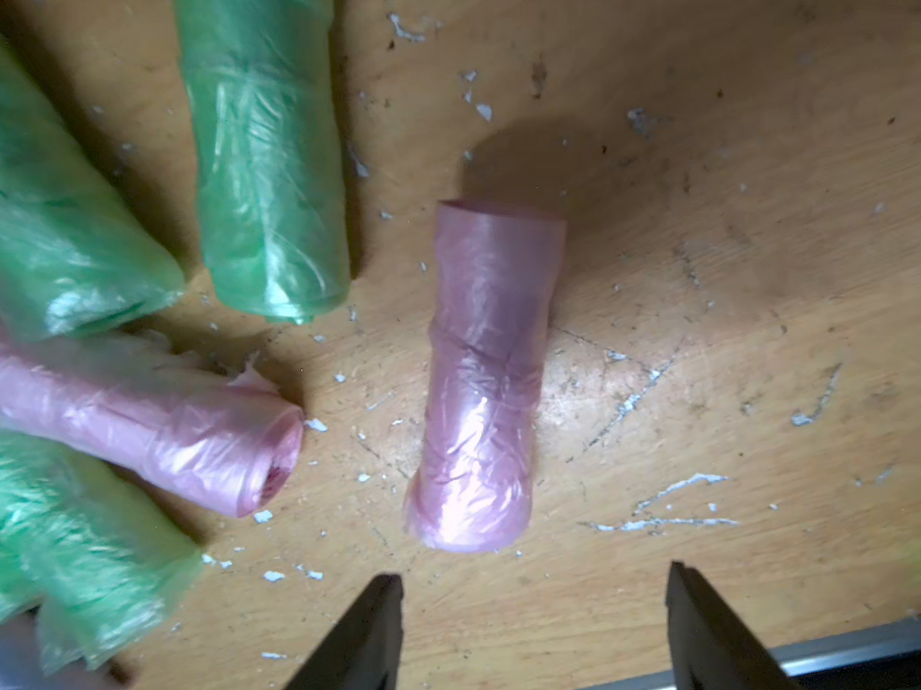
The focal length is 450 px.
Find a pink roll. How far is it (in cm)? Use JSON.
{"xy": [482, 381], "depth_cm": 12.9}
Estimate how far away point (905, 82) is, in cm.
12.9
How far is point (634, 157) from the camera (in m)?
0.139
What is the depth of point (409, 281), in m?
0.156
